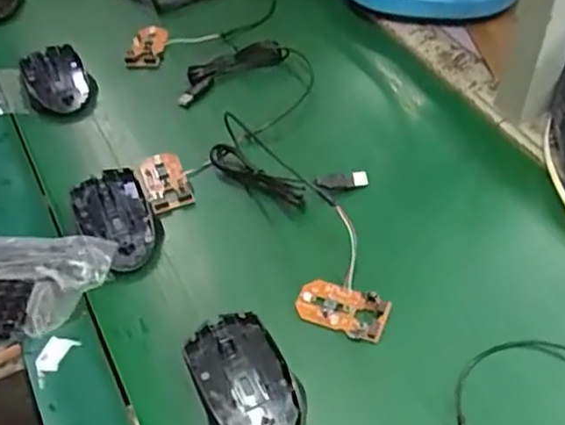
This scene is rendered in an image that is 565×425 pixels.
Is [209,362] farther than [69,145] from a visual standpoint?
No

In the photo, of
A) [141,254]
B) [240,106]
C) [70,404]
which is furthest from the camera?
[240,106]

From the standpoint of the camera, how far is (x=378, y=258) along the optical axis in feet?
2.208

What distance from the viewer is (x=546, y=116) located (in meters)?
0.591

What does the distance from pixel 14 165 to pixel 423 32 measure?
45.7 cm

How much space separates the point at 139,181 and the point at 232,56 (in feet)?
0.628

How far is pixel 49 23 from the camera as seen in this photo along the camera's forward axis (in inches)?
31.82

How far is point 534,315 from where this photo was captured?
0.594m

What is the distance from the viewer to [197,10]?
0.793 m

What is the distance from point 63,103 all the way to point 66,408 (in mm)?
348

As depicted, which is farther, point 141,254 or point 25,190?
point 25,190

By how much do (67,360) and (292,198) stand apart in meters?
0.219

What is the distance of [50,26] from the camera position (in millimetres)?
805

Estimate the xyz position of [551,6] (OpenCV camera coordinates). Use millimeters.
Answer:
(214, -164, 504)

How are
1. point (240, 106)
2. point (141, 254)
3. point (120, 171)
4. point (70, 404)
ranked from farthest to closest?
point (240, 106)
point (120, 171)
point (141, 254)
point (70, 404)

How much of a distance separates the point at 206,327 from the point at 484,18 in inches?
19.11

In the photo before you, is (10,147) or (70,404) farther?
(10,147)

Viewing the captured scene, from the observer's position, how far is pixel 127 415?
0.447m

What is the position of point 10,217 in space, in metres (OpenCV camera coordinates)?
(-0.257, 0.005, 0.619)

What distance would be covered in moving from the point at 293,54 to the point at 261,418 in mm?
408

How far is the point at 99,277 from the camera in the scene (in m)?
0.496

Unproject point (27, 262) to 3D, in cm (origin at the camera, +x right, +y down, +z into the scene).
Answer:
(-19.8, 4.0, 51.0)

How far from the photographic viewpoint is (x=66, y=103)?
0.684 meters
